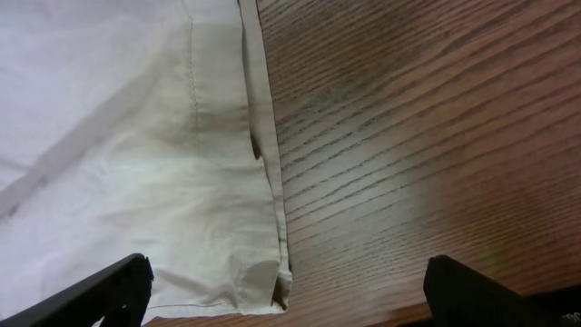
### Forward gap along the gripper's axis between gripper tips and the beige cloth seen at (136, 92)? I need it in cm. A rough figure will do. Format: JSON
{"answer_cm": 9}

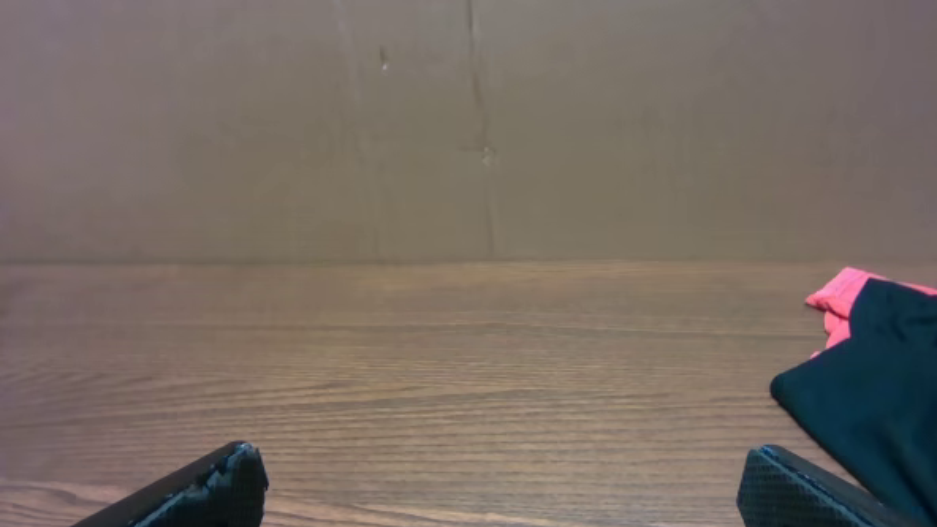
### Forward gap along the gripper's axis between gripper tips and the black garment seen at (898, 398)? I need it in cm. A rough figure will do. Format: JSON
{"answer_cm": 21}

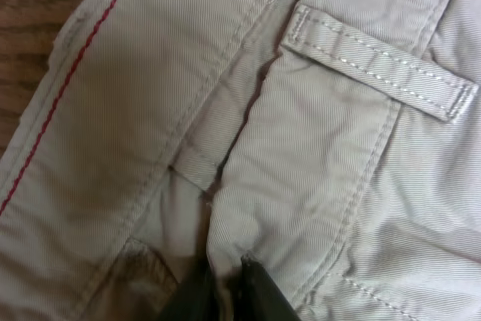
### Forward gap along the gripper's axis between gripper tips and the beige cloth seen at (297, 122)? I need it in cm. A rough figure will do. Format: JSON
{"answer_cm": 2}

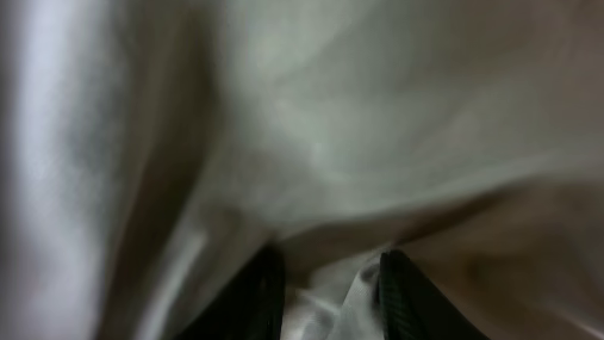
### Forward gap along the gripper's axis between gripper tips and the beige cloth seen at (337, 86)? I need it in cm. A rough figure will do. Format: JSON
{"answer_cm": 2}

